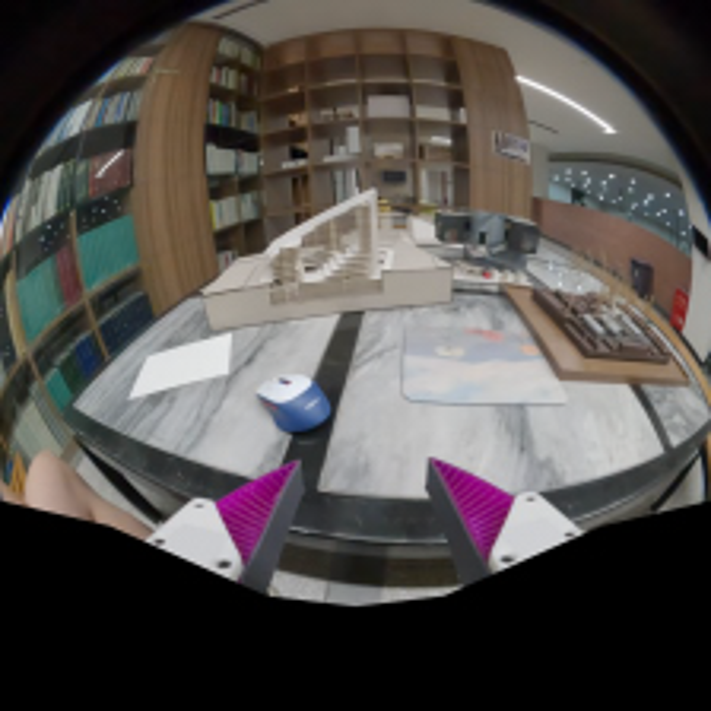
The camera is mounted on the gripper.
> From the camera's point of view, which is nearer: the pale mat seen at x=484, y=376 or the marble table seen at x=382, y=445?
the marble table
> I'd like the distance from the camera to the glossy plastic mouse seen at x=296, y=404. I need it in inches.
12.2 inches
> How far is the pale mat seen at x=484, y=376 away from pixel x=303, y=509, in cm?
30.6 centimetres
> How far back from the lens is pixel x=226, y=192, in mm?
2138 millimetres
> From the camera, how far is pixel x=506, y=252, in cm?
71.5 centimetres
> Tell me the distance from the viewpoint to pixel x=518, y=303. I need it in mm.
575 millimetres
